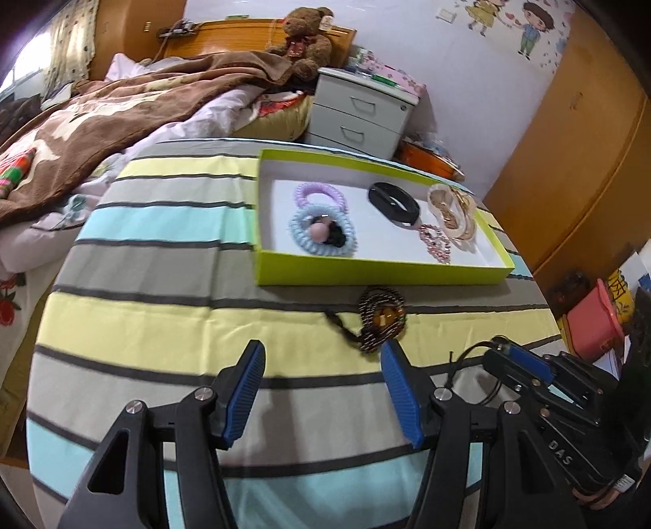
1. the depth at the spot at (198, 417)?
Close to 2.5 inches.
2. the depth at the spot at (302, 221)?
Close to 8.0 inches.
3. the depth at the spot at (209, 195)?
Close to 8.4 inches.
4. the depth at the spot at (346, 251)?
Close to 7.9 inches.
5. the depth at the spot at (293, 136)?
Close to 34.8 inches.
